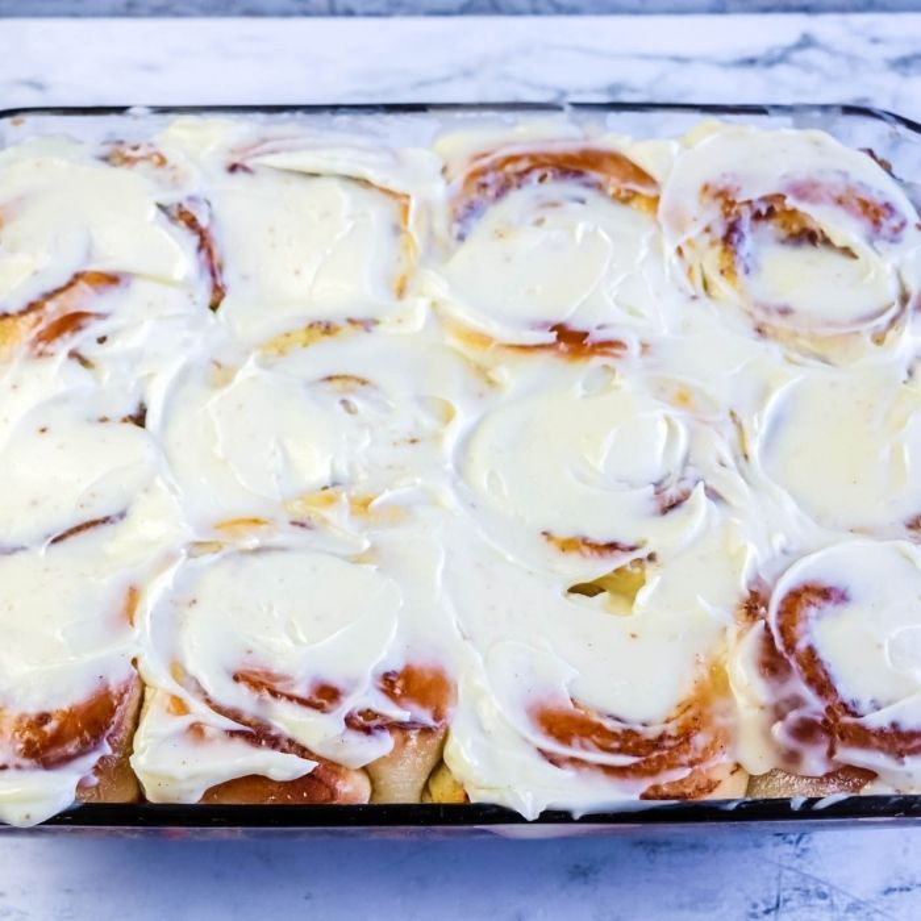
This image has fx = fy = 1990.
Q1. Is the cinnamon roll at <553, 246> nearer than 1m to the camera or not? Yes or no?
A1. Yes

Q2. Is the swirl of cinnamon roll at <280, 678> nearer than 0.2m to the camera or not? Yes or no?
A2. No

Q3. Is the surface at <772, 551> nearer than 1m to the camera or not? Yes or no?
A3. Yes

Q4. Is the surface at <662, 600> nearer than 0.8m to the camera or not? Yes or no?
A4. Yes

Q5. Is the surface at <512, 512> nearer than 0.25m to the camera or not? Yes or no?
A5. No

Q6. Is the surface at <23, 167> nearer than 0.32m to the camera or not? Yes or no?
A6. No

